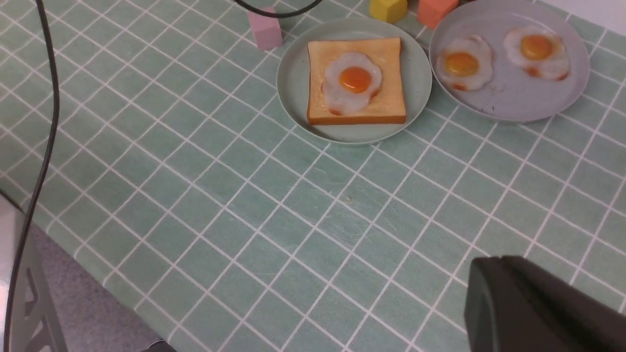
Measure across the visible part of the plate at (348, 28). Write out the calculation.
Actual span ≈ 18.7 cm
Edge pixels: (277, 81), (432, 81)
Span in the image = 432 − 277 = 155 px
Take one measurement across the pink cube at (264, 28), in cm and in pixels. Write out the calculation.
Actual span ≈ 3.5 cm
Edge pixels: (252, 32), (279, 25)
Span in the image = √((279 − 252)² + (32 − 25)²) = 28 px
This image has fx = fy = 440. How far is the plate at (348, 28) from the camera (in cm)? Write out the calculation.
Distance = focal length × actual span ÷ span in the image = 440 × 18.7 ÷ 155 = 53.1 cm
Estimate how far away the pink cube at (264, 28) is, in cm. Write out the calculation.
Distance = focal length × actual span ÷ span in the image = 440 × 3.5 ÷ 28 = 55.0 cm
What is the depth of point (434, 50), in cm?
55.2
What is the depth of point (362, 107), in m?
0.498
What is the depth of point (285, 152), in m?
0.518
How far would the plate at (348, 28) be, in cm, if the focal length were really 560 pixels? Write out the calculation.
Distance = focal length × actual span ÷ span in the image = 560 × 18.7 ÷ 155 = 67.6 cm
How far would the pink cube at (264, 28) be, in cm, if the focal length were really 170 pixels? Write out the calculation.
Distance = focal length × actual span ÷ span in the image = 170 × 3.5 ÷ 28 = 21.2 cm
